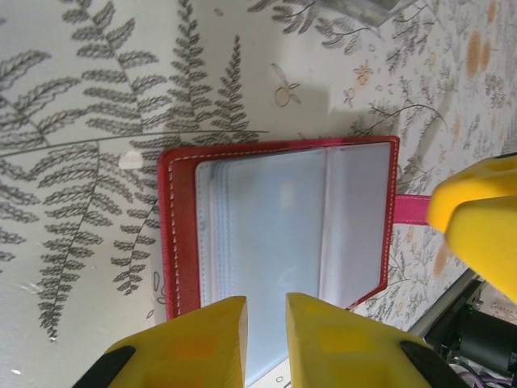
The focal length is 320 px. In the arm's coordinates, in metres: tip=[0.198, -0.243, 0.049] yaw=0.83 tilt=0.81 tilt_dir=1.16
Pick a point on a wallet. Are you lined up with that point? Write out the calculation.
Wallet: pixel (266, 221)
Going straight down, the gripper lands at: (216, 281)
Gap right in the picture ≈ 0.023 m
Gap up in the picture ≈ 0.018 m
Picture right, in the arm's axes = (cos(yaw), sin(yaw)) = (cos(0.83), sin(0.83)) = (0.675, 0.738)
Picture up, in the arm's axes = (-sin(yaw), cos(yaw)) = (-0.738, 0.675)
Move = gap right × picture right + gap up × picture up = 0.023 × (0.675, 0.738) + 0.018 × (-0.738, 0.675) = (0.002, 0.029) m
Goal = tip + move = (0.198, -0.243) + (0.002, 0.029) = (0.200, -0.214) m
Length of the move = √(0.002² + 0.029²) = 0.029 m
Lined up (within 0.02 m)? 0.029 ≥ 0.02, so no
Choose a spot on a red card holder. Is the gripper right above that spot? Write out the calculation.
Red card holder: pixel (178, 163)
Going straight down, the gripper lands at: (216, 281)
Gap right in the picture ≈ -0.011 m
Gap up in the picture ≈ 0.043 m
Picture right, in the arm's axes = (cos(yaw), sin(yaw)) = (cos(0.83), sin(0.83)) = (0.675, 0.738)
Picture up, in the arm's axes = (-sin(yaw), cos(yaw)) = (-0.738, 0.675)
Move = gap right × picture right + gap up × picture up = -0.011 × (0.675, 0.738) + 0.043 × (-0.738, 0.675) = (-0.039, 0.021) m
Goal = tip + move = (0.198, -0.243) + (-0.039, 0.021) = (0.159, -0.222) m
Length of the move = √((-0.039)² + 0.021²) = 0.044 m
Lined up (within 0.02 m)? 0.044 ≥ 0.02, so no
